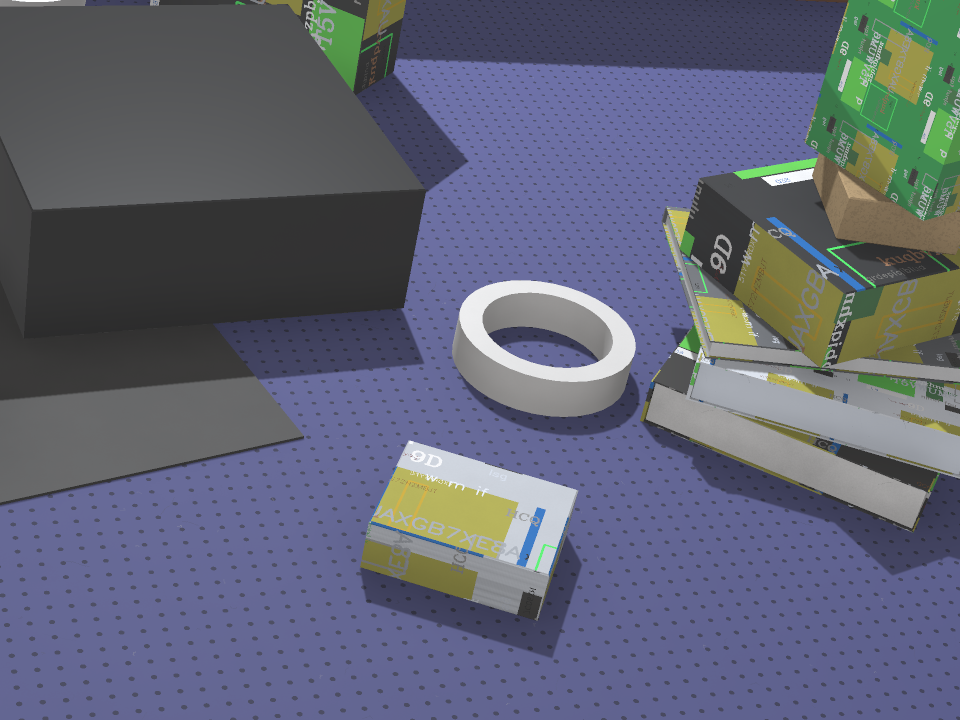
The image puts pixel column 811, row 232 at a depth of one hundred seven centimetres.
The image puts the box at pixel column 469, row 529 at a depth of ninety-four centimetres.
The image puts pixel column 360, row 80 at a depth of one hundred thirty-six centimetres.
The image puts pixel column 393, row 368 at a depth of one hundred nine centimetres.
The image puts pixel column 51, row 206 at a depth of one hundred one centimetres.
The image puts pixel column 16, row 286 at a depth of one hundred five centimetres.
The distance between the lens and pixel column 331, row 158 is one hundred ten centimetres.
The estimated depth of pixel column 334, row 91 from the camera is one hundred seventeen centimetres.
